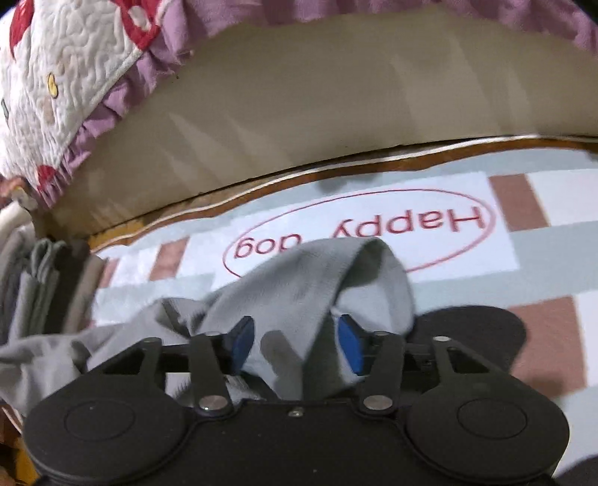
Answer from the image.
The distance between the lens and the spot at pixel (186, 194) is 386 millimeters.
The range from the camera to the smooth grey cloth at (299, 283) is 165 millimeters.
The spot at pixel (264, 279) has a depth from the camera of 168 millimeters.
Measured in 3D, the distance from the spot at pixel (186, 194) to the smooth grey cloth at (299, 283) is 293 millimeters.
The picture puts the spot at pixel (258, 284) at a depth of 168 millimeters.
Between the spot at pixel (249, 307) and the spot at pixel (329, 236), the one that comes first in depth is the spot at pixel (249, 307).
In this image, the depth of the spot at pixel (288, 28) is roughly 172 millimeters.
The spot at pixel (407, 52) sits 169 millimeters from the camera.
